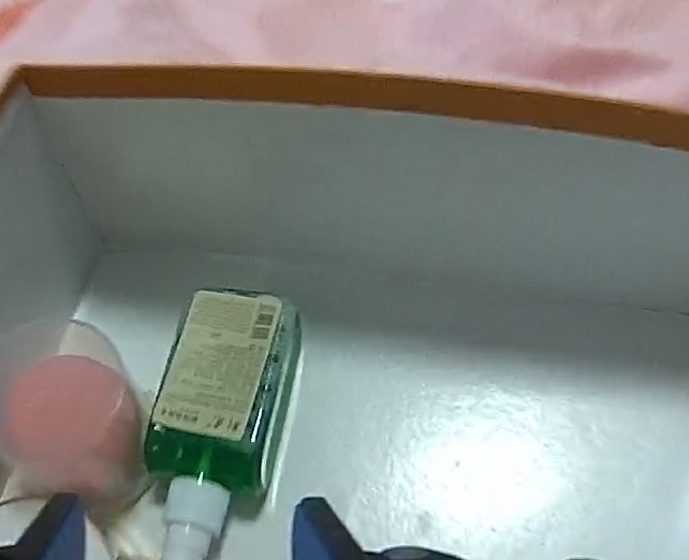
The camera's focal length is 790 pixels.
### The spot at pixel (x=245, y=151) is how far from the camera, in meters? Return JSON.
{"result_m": 0.306}

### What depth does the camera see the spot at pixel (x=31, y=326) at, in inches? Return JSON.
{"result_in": 11.3}

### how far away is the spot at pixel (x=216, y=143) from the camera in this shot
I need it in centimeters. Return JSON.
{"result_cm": 30.4}

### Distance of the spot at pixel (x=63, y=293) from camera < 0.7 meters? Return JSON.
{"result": true}

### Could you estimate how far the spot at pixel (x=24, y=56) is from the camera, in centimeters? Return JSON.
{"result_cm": 47.1}

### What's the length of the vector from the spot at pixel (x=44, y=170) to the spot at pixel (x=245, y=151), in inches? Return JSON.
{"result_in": 3.4}

